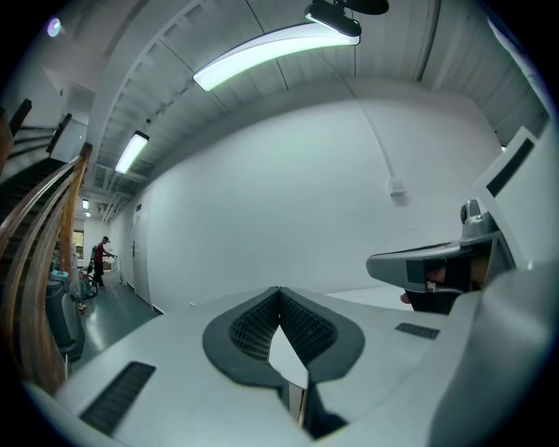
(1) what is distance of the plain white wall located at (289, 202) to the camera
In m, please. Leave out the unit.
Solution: 0.879
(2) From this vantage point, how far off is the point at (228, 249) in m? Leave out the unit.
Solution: 1.014
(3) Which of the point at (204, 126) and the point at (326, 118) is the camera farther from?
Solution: point at (204, 126)
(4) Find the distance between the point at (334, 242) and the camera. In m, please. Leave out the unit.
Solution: 0.748
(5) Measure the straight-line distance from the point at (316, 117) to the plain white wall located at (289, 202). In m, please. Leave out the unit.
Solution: 0.767
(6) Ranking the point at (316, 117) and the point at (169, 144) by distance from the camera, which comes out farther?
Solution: point at (169, 144)
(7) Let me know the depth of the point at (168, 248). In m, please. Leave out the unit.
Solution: 1.367
